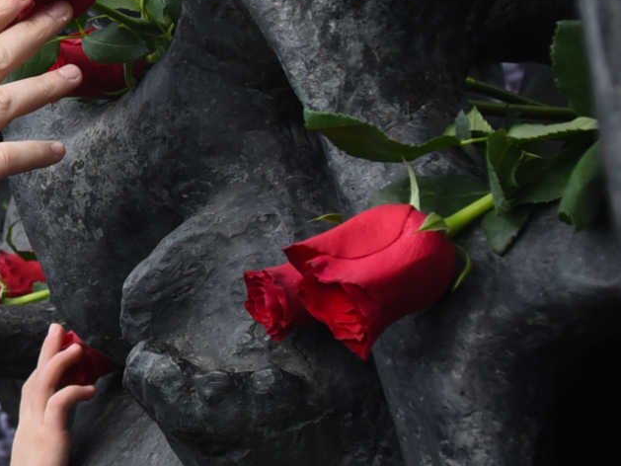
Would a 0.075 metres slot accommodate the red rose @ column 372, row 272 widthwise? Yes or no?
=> yes
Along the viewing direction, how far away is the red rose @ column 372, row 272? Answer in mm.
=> Approximately 690 millimetres.
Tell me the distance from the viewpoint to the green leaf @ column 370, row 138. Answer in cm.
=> Somewhere near 71.4 centimetres.
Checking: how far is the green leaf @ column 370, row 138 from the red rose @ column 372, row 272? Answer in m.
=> Just about 0.057 metres.
